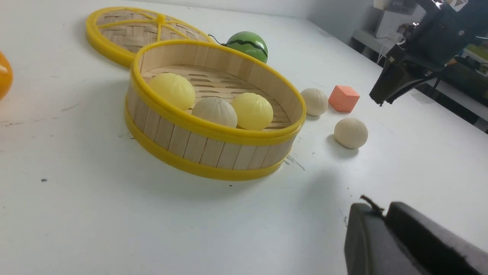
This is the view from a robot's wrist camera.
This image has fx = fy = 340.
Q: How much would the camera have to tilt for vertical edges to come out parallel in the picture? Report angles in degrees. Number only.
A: 33
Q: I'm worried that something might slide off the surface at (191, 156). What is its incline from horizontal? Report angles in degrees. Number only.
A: 88
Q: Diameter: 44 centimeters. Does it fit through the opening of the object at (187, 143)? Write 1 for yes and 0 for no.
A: 0
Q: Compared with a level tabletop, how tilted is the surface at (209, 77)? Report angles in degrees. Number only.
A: 2
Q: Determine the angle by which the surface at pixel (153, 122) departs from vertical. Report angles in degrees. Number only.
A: 3
